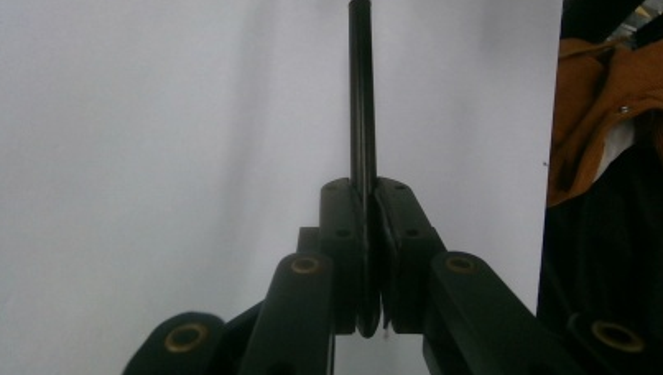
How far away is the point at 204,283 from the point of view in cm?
14.1

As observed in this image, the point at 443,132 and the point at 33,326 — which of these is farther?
the point at 443,132

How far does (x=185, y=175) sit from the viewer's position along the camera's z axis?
152 mm

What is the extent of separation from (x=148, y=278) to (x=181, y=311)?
0.059ft

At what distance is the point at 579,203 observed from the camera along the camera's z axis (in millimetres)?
244

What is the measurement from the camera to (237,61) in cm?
17.2

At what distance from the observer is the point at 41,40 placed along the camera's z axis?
6.18 inches

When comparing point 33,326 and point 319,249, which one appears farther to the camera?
point 33,326

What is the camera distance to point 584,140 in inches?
9.33

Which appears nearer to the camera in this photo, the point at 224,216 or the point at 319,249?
the point at 319,249

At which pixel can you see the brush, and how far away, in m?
[361,112], 0.095 m

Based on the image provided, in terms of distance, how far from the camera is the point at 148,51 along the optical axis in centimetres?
16.5

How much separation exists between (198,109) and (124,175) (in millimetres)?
42

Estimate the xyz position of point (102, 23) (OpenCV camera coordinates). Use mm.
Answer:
(-107, -77, 165)

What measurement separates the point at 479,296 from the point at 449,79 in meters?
0.155

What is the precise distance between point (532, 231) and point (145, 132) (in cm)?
18.5

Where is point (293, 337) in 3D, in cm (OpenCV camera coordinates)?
(-0.6, 2.3, 5.4)

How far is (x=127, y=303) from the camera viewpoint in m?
0.134
